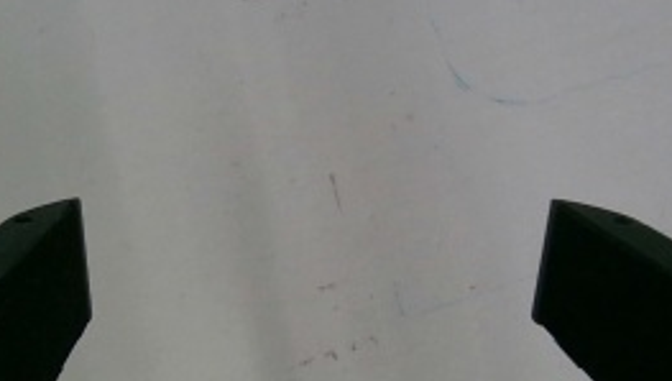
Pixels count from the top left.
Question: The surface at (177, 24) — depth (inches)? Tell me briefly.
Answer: The z-distance from the camera to the surface at (177, 24) is 8.9 in.

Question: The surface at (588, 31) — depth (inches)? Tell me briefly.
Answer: The z-distance from the camera to the surface at (588, 31) is 10.6 in.

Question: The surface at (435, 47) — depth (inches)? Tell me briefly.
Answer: The z-distance from the camera to the surface at (435, 47) is 9.9 in.

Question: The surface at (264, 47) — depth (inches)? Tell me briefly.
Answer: The z-distance from the camera to the surface at (264, 47) is 9.2 in.

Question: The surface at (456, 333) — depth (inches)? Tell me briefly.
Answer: The z-distance from the camera to the surface at (456, 333) is 9.5 in.

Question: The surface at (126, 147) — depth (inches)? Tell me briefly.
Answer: The z-distance from the camera to the surface at (126, 147) is 8.6 in.

